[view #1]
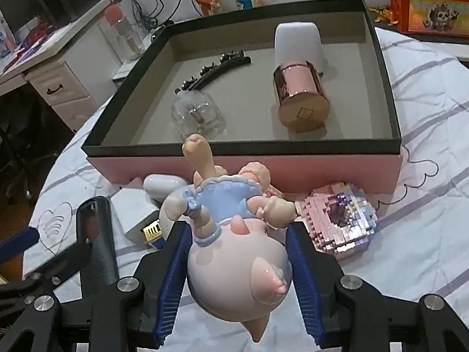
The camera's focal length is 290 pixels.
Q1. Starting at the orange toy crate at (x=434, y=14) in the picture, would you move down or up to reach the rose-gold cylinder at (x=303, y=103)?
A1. down

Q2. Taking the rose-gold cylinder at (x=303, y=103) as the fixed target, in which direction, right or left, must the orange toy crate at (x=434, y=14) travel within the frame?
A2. left

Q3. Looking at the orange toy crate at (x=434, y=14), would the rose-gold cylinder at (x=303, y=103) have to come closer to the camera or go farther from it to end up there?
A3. farther

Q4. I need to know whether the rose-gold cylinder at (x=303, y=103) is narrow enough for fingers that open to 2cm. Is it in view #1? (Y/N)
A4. N

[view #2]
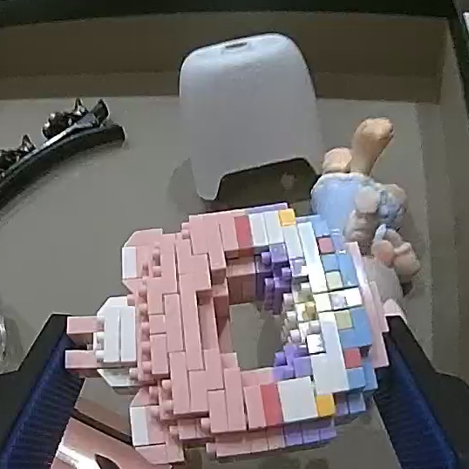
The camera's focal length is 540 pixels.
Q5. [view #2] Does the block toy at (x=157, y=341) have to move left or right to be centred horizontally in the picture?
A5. right

